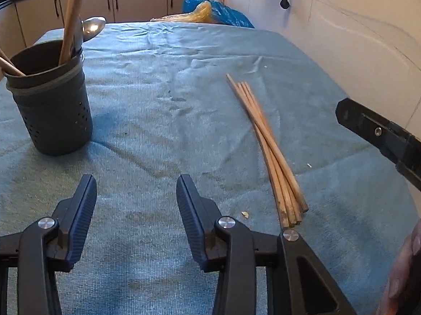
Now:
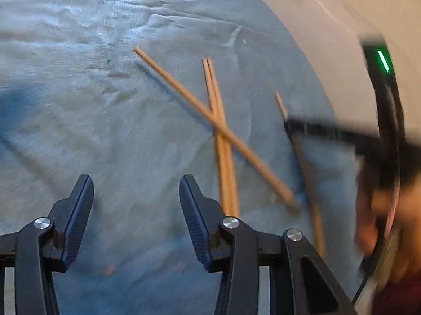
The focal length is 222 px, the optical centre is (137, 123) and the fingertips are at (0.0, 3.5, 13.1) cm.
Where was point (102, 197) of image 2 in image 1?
[180, 171]
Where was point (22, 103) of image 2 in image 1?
[112, 120]
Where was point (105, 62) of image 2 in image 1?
[166, 92]
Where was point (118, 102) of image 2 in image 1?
[180, 115]
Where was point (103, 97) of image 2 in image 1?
[170, 113]
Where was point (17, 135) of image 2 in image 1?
[111, 138]
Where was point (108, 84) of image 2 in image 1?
[172, 104]
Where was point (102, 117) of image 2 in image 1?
[172, 124]
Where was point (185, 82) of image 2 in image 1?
[225, 99]
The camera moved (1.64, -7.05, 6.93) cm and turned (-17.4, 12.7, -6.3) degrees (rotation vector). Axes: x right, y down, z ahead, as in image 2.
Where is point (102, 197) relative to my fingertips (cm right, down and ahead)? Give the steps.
Same point in image 1: (180, 171)
Lens distortion: small
Corrected for the turn = (180, 171) rotated by (17.4, -12.7, 6.3) degrees = (128, 104)
Parallax in y = 104 - 197 = -93 px
Pixels from centre = 104 - 123 = -19 px
Depth = (focal length * move down - pixels from centre * move ahead) / parallax = (222 * (-7.05) - (-19) * 6.93) / (-93) = (-1565.1 - (-131.67)) / (-93) = -1433.43 / (-93) = 15.4 cm
Right of the camera ~ -2.5 cm
Down from the camera ~ 5.4 cm
Offset = (right, down, depth) - fingertips = (-2.5, 5.4, 15.4) - (0.0, 3.5, 13.1) = (-2.5, 1.9, 2.3) cm
Between the fingers? no
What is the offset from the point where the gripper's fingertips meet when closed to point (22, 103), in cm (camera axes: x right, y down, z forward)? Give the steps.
Same point in image 1: (112, 120)
Lens distortion: large, but it mostly cancels out here
Corrected for the turn = (112, 120) rotated by (17.4, -12.7, 6.3) degrees = (61, 42)
Parallax in y = 42 - 103 = -61 px
Pixels from centre = 42 - 123 = -81 px
Depth = (focal length * move down - pixels from centre * move ahead) / parallax = (222 * (-7.05) - (-81) * 6.93) / (-61) = (-1565.1 - (-561.33)) / (-61) = -1003.77 / (-61) = 16.5 cm
Right of the camera ~ -9.4 cm
Down from the camera ~ -1.6 cm
Offset = (right, down, depth) - fingertips = (-9.4, -1.6, 16.5) - (0.0, 3.5, 13.1) = (-9.4, -5.1, 3.4) cm
Between the fingers? no
